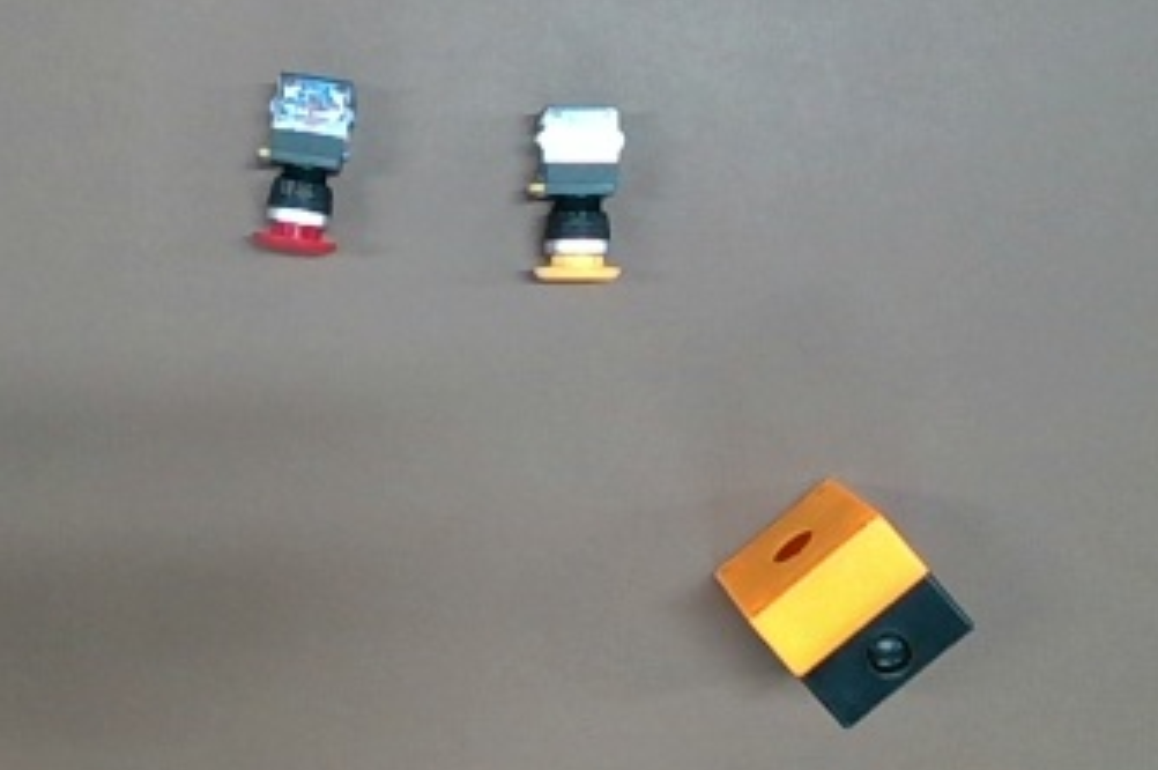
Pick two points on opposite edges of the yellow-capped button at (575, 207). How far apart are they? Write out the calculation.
Real span ≈ 7.9 cm
Endpoints: (574, 283), (578, 106)
Span in the image = √((578 − 574)² + (283 − 106)²) = 177 px
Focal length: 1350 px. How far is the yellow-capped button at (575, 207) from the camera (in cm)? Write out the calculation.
Distance = focal length × real span ÷ span in the image = 1350 × 7.9 ÷ 177 = 60.3 cm
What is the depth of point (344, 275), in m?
0.63
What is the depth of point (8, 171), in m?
0.63
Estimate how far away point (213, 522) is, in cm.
64.7
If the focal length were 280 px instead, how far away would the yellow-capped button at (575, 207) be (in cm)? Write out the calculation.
Distance = focal length × real span ÷ span in the image = 280 × 7.9 ÷ 177 = 12.5 cm
